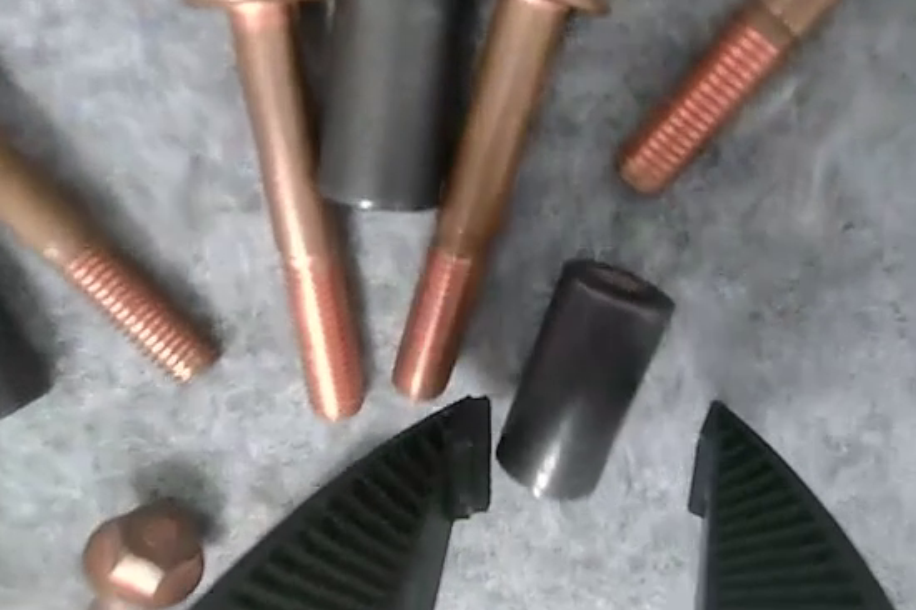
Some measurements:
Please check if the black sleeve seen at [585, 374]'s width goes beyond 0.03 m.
no
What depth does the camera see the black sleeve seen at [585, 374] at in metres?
0.11
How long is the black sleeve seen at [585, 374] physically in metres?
0.04
